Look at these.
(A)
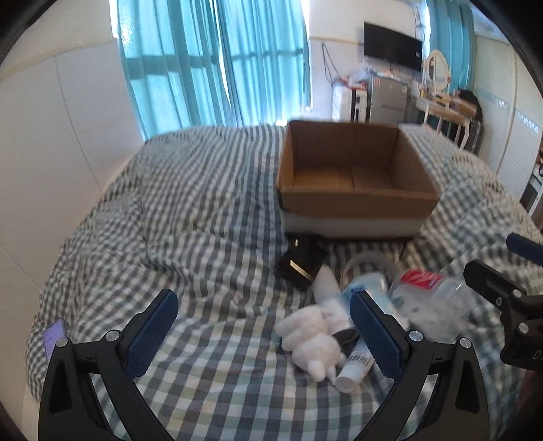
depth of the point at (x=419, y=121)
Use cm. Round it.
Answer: That's 157 cm.
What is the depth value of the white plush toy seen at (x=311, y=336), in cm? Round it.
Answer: Somewhere near 15 cm.
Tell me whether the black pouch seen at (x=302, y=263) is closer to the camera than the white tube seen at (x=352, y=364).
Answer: No.
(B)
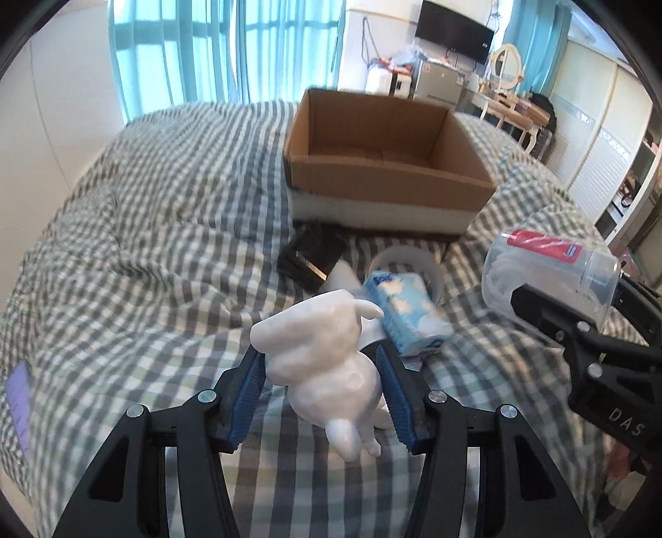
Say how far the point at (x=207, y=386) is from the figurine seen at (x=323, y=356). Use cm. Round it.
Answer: It's about 8 cm.
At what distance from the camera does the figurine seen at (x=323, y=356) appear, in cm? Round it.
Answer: 9 cm from the camera.
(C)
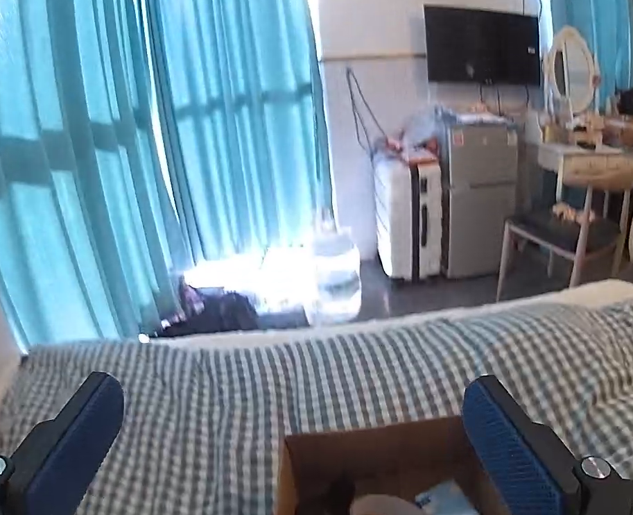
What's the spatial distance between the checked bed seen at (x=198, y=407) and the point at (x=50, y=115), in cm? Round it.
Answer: They're about 104 cm apart.
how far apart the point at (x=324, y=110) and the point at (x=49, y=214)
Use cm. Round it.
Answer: Looks like 157 cm.
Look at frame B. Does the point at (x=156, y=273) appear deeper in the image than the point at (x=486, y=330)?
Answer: Yes.
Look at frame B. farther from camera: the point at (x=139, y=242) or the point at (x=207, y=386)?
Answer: The point at (x=139, y=242) lies farther out.
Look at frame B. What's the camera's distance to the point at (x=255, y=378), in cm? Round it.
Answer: 9 cm.
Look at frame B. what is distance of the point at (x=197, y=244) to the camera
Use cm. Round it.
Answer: Its depth is about 24 cm.
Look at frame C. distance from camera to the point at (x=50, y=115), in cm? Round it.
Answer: Maybe 107 cm.
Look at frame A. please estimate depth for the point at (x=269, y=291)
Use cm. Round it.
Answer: The point at (x=269, y=291) sits about 24 cm away.
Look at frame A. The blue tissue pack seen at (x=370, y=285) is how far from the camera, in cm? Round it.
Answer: I'd say 23 cm.
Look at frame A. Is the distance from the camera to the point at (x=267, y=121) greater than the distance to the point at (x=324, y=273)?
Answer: Yes.
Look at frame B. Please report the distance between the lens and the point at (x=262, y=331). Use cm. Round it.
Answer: 10 cm.
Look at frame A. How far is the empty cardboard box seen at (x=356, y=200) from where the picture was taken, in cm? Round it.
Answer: The depth is 22 cm.
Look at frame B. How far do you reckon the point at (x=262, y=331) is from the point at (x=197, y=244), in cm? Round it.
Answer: Roughly 19 cm in a straight line.
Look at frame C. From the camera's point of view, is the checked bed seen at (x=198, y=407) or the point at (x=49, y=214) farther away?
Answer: The point at (x=49, y=214) is deeper.
